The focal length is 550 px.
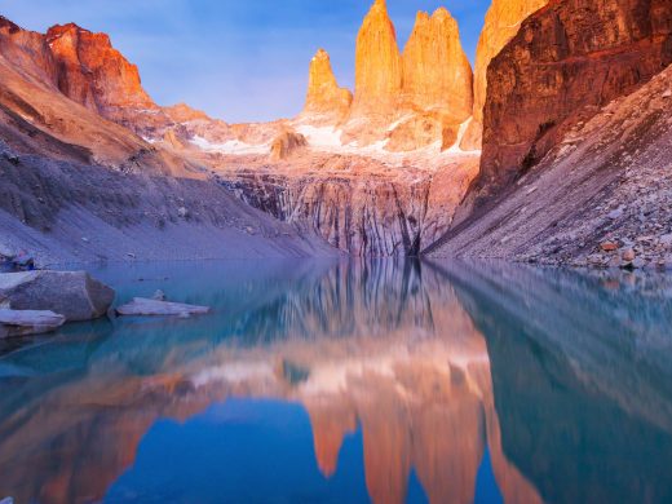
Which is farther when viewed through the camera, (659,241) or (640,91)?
(640,91)

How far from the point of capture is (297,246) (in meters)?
74.4

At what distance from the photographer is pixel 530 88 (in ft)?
198

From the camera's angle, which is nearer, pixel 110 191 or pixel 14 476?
pixel 14 476

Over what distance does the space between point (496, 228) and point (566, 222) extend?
1263 cm

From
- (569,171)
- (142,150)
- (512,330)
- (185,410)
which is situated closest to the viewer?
(185,410)

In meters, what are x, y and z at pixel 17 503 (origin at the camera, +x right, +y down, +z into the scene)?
(-2.24, 1.77, 3.85)

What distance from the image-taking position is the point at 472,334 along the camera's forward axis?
10.6m

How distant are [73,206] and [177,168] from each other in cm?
2374

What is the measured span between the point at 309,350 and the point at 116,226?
4622 centimetres

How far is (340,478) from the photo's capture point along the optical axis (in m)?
4.40

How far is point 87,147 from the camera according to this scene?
210 ft

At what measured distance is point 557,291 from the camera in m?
16.4

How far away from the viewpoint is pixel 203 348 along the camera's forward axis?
32.0 ft

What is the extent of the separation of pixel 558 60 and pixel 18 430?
62.7 m

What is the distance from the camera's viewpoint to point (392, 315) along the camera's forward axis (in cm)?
1394

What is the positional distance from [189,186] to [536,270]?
49.7 metres

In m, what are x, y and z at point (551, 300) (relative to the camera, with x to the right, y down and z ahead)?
(5.61, 1.27, 14.46)

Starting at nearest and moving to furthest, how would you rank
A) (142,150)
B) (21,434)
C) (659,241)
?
(21,434) < (659,241) < (142,150)

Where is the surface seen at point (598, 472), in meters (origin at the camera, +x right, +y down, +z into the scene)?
(1.99, 1.67, 4.21)

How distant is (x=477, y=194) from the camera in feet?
210

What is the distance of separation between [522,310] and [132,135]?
7366 centimetres
